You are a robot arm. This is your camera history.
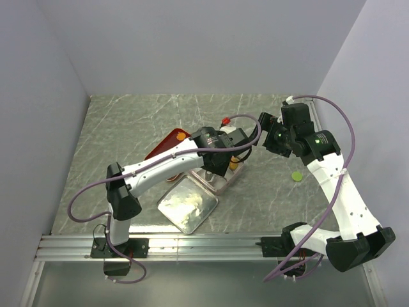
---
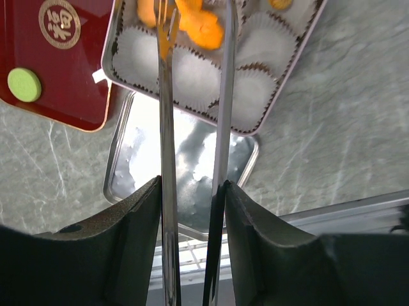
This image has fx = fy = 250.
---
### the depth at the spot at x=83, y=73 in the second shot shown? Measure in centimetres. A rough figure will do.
32

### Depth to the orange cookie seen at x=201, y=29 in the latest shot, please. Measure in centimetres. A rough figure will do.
26

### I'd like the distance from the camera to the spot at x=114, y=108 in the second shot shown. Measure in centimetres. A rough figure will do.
33

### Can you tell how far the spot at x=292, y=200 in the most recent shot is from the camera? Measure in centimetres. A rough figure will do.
35

